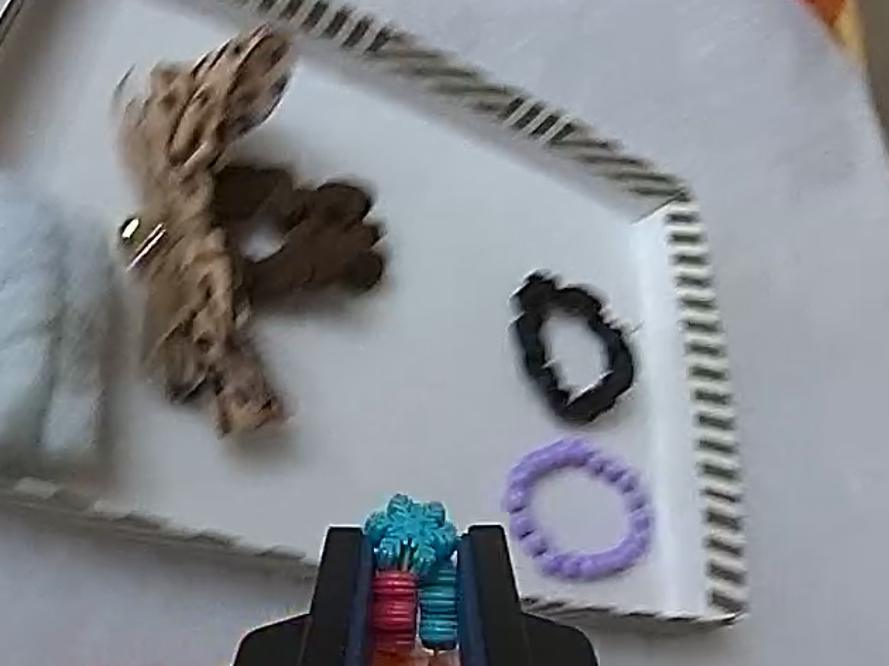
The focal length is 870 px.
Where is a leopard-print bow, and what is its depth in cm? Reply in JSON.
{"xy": [188, 119], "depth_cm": 28.2}
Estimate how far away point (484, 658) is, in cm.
9.1
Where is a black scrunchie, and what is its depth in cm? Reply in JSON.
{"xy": [541, 297], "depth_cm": 37.0}
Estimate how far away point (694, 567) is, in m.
0.35
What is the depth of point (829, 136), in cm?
57.4
